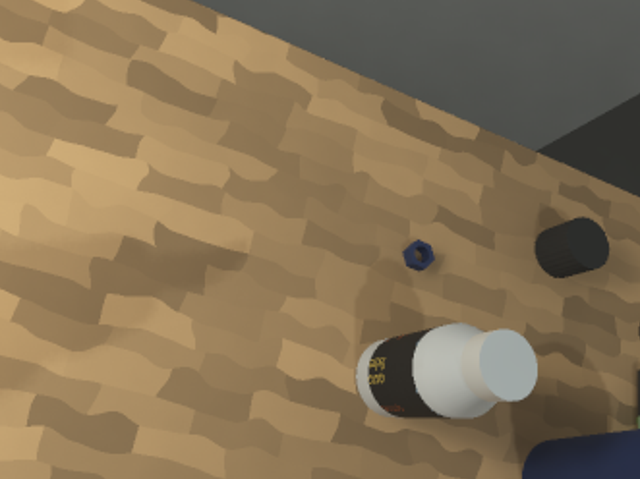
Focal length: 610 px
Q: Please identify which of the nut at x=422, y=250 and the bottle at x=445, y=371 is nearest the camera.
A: The bottle
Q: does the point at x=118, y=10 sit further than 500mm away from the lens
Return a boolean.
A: False
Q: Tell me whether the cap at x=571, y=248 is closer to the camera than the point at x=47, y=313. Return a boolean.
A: False
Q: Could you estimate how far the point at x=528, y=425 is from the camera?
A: About 381mm
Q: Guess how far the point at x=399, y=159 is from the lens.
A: About 396mm
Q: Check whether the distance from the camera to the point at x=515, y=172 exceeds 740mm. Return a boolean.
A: False
